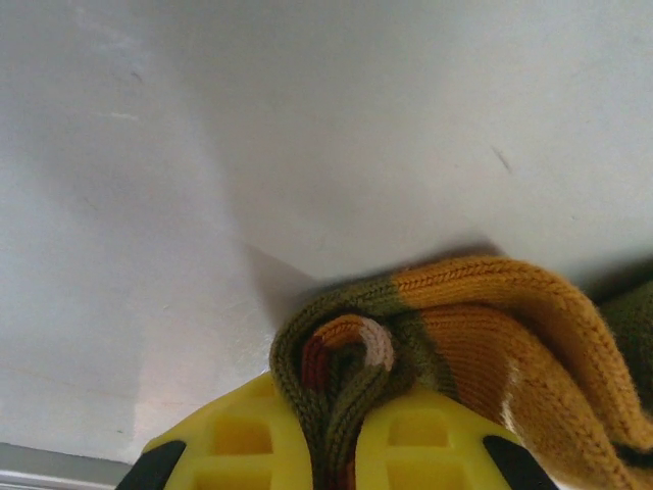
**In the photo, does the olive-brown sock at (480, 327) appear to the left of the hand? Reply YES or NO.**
NO.

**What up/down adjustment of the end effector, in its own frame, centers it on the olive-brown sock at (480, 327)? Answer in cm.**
A correction of 2.4 cm up.

